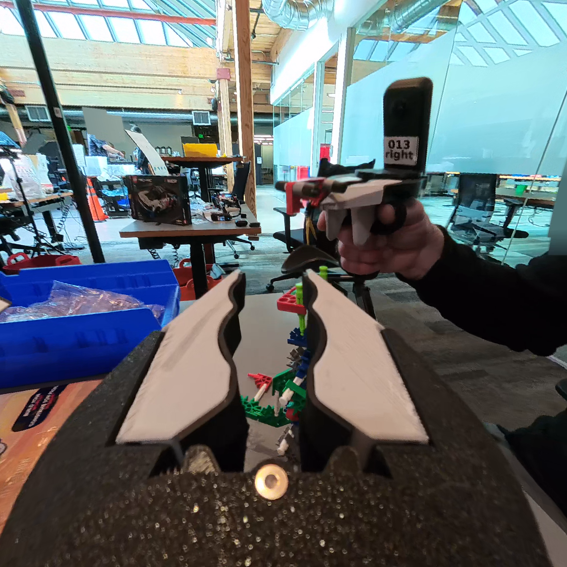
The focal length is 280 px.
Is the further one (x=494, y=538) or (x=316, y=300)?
(x=316, y=300)

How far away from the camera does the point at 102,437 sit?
0.059m

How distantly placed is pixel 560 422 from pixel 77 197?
1.621 metres

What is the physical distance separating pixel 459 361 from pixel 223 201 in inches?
71.84

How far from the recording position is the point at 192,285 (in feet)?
5.957

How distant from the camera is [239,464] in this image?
0.262 meters

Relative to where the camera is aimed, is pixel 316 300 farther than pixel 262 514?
Yes

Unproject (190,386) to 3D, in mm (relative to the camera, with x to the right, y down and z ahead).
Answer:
(-25, 28, 72)

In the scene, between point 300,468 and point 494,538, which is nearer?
point 494,538

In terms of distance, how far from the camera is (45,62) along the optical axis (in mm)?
1075

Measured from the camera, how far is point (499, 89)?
1.863 m

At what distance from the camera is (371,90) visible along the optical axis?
10.720ft

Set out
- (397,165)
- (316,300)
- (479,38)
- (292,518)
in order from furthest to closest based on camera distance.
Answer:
(479,38) > (397,165) > (316,300) > (292,518)

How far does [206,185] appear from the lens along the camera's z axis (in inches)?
103.46

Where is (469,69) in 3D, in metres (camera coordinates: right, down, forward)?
(1.266, -1.445, 2.061)

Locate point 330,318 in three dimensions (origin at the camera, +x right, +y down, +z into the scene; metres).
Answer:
(0.016, 0.013, 0.099)

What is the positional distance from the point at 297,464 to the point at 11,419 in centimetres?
32.0

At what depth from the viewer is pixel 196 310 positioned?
10.2 centimetres

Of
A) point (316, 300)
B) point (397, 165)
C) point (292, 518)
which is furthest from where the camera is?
point (397, 165)

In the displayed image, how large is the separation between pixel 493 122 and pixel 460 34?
751 mm

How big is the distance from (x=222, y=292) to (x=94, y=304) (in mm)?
443

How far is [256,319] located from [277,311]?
0.051 m

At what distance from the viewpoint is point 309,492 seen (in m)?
0.047
